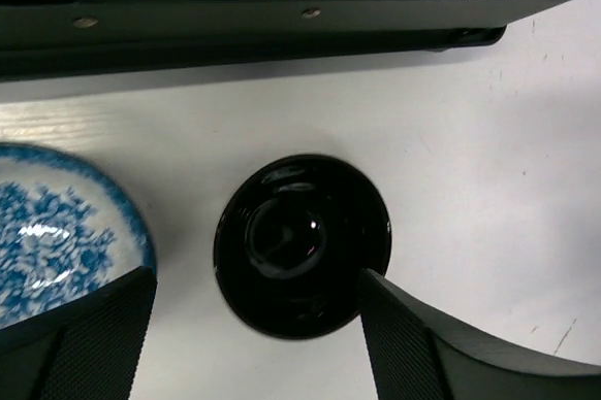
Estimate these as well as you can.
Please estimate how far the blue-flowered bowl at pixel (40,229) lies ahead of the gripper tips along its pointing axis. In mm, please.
That'd be 56 mm.
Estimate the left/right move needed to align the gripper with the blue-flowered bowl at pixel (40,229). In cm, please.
About 12.0 cm left.
